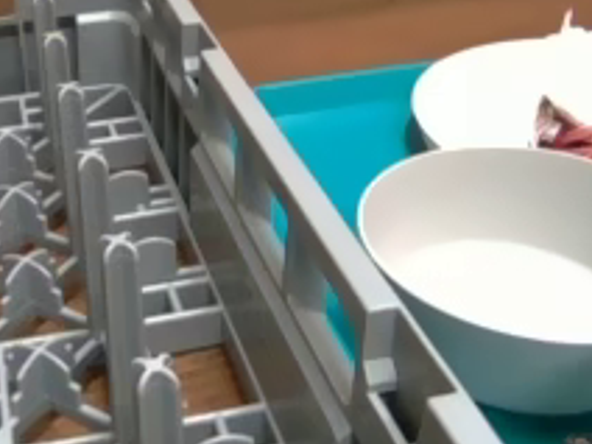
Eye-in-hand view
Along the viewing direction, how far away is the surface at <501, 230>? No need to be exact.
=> 41 cm.
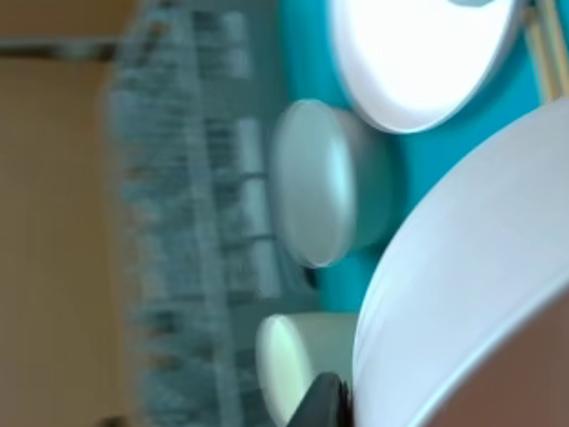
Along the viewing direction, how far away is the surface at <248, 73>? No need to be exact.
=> 51 cm.
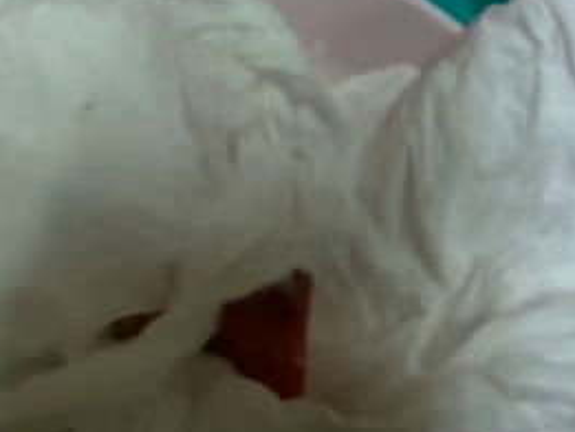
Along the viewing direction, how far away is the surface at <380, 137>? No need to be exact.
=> 10 cm.
